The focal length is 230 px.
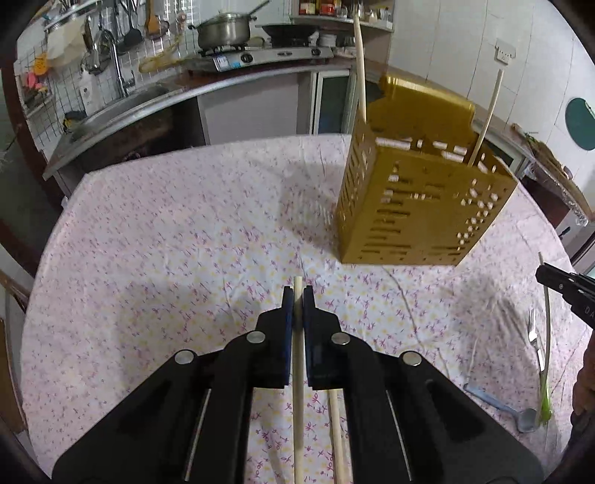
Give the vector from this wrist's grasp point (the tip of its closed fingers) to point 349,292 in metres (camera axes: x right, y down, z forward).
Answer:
(0.050, 0.018, 0.081)

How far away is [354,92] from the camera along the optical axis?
3.849ft

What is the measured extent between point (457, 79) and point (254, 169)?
5.529 ft

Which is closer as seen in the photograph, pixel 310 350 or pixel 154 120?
pixel 310 350

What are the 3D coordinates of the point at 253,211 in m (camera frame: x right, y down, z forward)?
(-0.051, -0.031, 0.267)

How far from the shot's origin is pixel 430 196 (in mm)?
167

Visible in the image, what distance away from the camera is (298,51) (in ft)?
2.845

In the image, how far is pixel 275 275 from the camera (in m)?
0.219

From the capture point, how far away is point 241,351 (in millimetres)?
70

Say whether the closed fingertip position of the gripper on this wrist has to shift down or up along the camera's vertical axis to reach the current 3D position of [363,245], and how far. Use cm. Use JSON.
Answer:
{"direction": "up", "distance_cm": 2.7}

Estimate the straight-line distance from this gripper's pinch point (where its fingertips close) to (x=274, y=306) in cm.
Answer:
7.7

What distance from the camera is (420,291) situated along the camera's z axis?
0.214 m

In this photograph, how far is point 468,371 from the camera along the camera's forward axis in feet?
0.511

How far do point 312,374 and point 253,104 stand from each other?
1.094 m

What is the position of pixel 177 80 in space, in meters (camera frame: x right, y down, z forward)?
(-0.555, -0.727, 0.770)

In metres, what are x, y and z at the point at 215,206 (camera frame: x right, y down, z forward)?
(-0.101, -0.039, 0.270)

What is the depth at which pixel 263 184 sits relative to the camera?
0.297 metres

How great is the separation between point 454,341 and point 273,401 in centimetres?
18.4

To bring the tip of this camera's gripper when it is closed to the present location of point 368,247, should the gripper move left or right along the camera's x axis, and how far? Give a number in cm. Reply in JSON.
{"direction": "right", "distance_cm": 6.9}

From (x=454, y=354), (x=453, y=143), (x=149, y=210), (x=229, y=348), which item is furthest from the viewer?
(x=149, y=210)

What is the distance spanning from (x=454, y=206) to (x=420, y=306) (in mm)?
105

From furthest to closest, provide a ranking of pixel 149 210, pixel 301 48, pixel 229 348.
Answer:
pixel 301 48, pixel 149 210, pixel 229 348

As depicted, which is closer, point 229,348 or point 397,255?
point 229,348

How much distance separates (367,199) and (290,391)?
0.548ft

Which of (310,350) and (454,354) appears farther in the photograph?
(454,354)

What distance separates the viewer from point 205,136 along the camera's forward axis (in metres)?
0.824

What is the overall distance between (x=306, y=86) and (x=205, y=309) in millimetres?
1186
